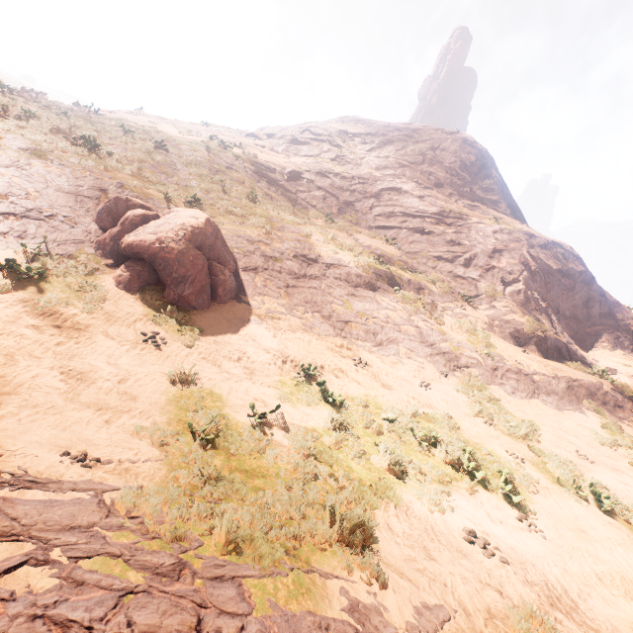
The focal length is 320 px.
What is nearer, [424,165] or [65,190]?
[65,190]

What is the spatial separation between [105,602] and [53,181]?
14.8 meters

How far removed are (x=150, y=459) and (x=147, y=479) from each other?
62cm

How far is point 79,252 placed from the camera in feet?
34.4

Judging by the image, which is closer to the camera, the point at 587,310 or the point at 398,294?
the point at 398,294

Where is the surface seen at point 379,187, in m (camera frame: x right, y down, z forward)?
(5.77, -11.85, 29.06)

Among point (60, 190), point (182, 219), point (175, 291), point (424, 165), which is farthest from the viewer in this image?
point (424, 165)

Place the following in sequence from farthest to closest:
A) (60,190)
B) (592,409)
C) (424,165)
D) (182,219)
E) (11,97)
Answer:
(424,165), (11,97), (592,409), (60,190), (182,219)

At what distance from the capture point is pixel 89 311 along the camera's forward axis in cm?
866

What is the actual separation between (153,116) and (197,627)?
34.6 meters

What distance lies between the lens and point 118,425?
18.1 ft

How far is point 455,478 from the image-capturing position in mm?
7410

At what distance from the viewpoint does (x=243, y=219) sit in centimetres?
1609

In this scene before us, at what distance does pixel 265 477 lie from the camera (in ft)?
17.3

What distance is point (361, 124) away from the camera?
51.2 meters

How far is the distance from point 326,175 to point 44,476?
28734 mm

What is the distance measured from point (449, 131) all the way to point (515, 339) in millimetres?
38729

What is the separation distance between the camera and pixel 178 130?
2616cm

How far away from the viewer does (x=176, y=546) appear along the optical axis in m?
3.10

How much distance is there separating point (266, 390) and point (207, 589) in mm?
5760

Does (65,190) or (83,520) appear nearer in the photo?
(83,520)

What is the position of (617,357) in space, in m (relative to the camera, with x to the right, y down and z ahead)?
(22.05, 3.01, 23.17)

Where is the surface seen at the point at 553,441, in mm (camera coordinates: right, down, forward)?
(8513, 4497, 11375)
